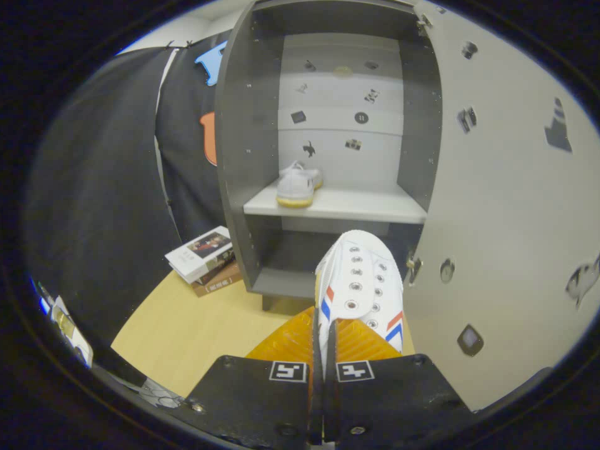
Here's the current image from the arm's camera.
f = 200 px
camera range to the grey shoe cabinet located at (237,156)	0.341 meters.
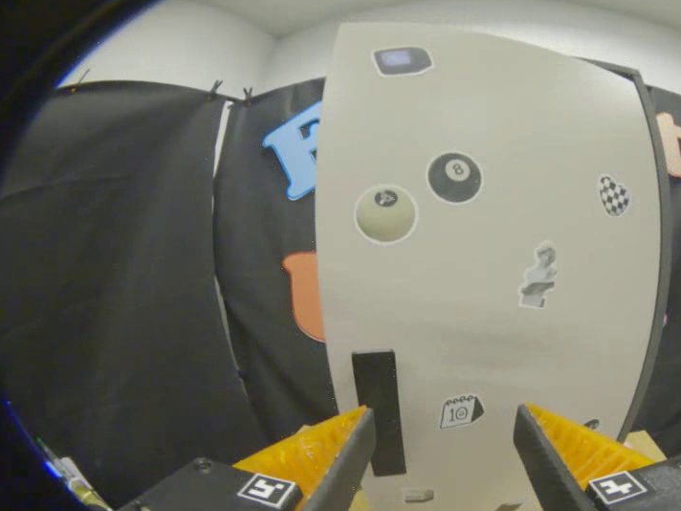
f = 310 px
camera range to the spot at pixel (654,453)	0.343 meters.
